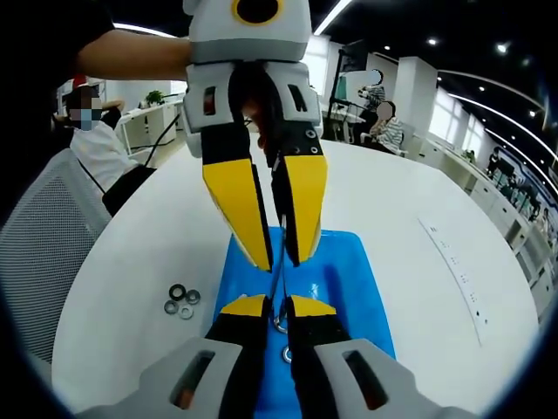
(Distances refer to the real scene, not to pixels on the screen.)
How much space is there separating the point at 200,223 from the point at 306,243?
200 mm

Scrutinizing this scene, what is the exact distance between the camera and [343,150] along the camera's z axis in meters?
0.574

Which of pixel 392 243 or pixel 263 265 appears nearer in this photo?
pixel 263 265

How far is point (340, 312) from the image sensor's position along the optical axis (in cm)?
15.4

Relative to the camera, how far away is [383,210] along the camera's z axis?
31.1 cm

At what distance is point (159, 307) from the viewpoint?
0.135m

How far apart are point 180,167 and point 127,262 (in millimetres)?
264

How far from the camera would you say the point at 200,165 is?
0.380 meters

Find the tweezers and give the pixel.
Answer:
(277, 289)

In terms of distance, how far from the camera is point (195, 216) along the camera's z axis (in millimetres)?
246

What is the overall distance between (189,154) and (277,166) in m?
0.439

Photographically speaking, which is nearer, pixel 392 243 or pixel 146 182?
pixel 392 243

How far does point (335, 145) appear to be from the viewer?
2.004 ft

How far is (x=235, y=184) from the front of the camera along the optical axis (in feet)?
0.235

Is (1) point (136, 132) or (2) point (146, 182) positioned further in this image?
(1) point (136, 132)

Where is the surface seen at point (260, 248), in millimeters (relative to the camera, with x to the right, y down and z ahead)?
(-8, 14, 72)

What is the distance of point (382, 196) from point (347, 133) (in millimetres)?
1997

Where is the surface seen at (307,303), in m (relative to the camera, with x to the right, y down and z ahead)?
(0.015, 0.050, 0.093)
